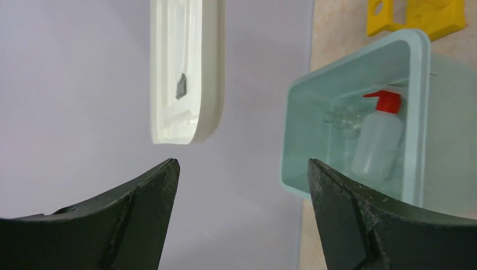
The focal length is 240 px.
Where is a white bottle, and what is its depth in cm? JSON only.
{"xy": [381, 129], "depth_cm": 40.0}
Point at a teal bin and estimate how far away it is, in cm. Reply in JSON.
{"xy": [431, 181], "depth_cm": 24.4}
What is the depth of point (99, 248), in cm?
6.9
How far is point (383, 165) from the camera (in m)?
0.416
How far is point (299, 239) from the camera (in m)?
0.669
